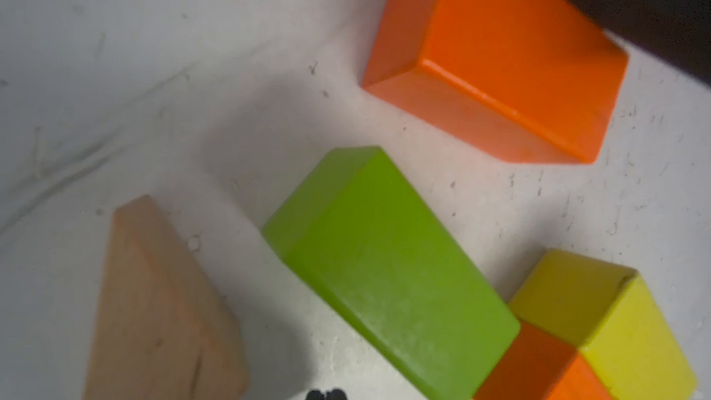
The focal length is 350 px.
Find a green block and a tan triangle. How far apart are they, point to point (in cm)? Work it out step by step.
Green block: at (355, 232), depth ≈ 7.1 cm
Tan triangle: at (166, 376), depth ≈ 6.3 cm
Offset across the image ≈ 4.2 cm
Depth offset = 7.1 - 6.3 = 0.8 cm
Straight-line distance = √(offset across the image² + depth offset²) = √(4.2² + 0.8²) = 4.3 cm
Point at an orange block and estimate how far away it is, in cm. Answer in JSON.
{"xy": [489, 59], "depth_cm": 7.7}
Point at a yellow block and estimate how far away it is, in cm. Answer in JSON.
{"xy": [582, 298], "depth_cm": 10.9}
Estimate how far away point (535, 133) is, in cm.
8.5
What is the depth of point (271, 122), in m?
0.092
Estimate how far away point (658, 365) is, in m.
0.113
